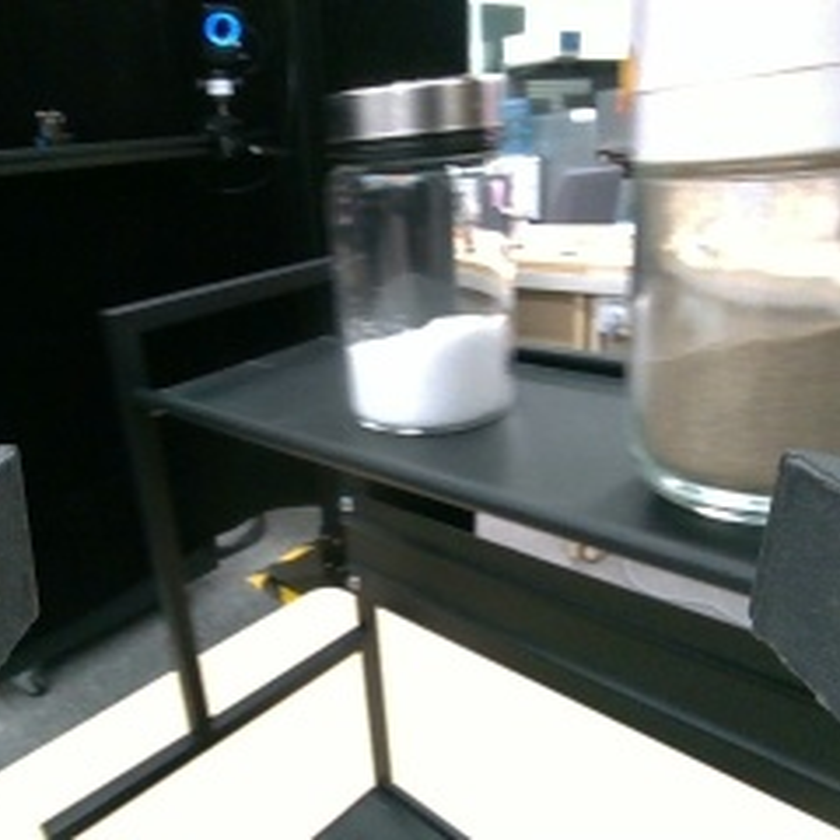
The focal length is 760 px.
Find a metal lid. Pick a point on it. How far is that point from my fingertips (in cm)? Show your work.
Where the fingertips would meet: at (381, 465), depth ≈ 11.2 cm
Metal lid: at (414, 110), depth ≈ 22.1 cm
Ahead = object depth - fingertip depth = 22.1 - 11.2 = 10.9 cm
Right of the fingertips ≈ 1.8 cm
Down from the fingertips ≈ -9.7 cm
Distance = √(ahead² + right² + down²) = √(10.9² + 1.8² + (-9.7)²) = 14.7 cm
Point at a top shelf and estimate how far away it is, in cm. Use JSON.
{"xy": [558, 456], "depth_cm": 20.9}
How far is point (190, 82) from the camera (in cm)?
139.1
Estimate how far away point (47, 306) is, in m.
1.319
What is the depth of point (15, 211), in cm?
124.3
